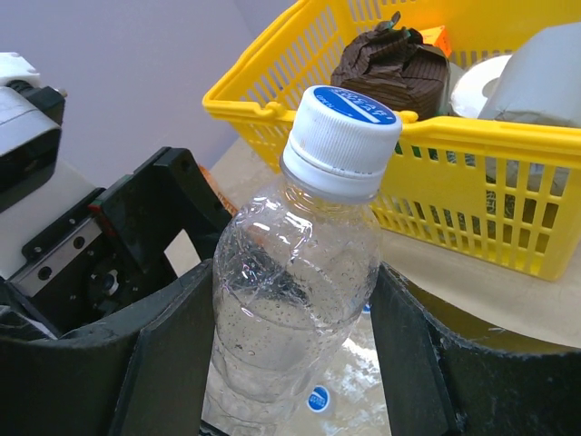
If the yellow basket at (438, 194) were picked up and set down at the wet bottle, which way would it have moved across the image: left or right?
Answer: left
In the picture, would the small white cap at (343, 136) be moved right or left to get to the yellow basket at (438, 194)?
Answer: right
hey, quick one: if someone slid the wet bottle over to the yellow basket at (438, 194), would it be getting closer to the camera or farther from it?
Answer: farther
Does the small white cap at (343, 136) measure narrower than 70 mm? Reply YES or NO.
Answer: YES
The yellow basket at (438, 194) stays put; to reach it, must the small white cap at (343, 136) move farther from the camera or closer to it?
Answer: farther
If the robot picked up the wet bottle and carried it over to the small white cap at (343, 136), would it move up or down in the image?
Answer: up
